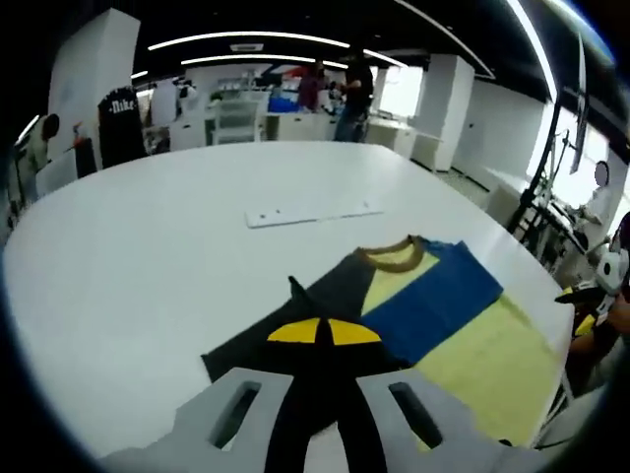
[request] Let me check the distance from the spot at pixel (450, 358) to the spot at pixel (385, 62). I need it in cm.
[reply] 628.7
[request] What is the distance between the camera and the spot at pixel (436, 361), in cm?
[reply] 19.2
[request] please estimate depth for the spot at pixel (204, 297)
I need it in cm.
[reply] 22.5
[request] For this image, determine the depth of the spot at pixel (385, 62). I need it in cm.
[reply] 402.5
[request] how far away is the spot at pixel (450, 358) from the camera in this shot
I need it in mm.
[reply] 193
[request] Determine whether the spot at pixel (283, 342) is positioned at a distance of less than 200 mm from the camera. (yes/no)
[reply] yes
